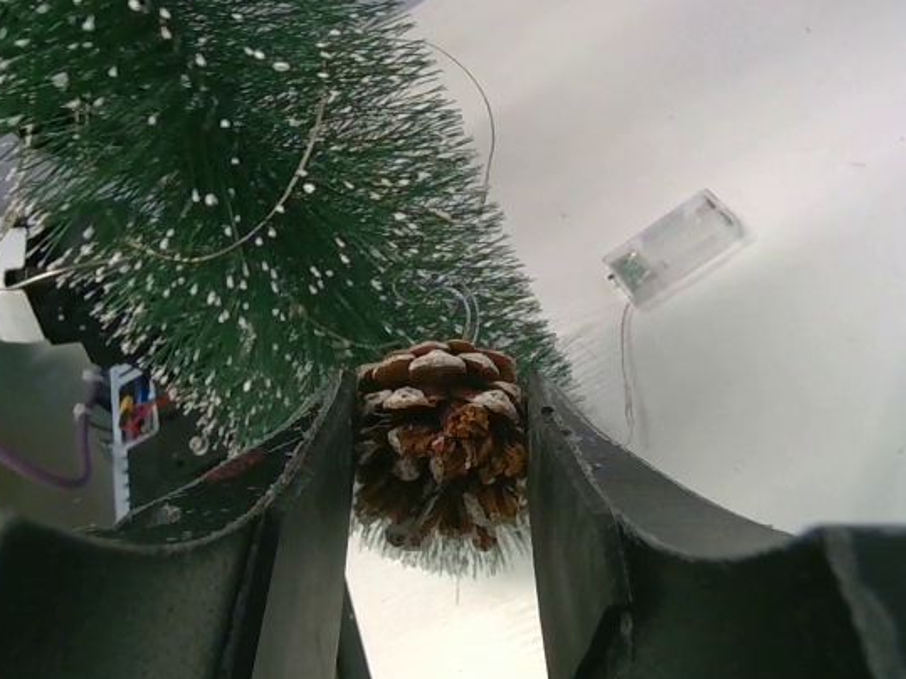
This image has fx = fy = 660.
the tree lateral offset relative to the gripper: Left by 4.6 centimeters.
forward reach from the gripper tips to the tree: 3.9 centimeters.
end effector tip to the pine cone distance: 2.5 centimeters.
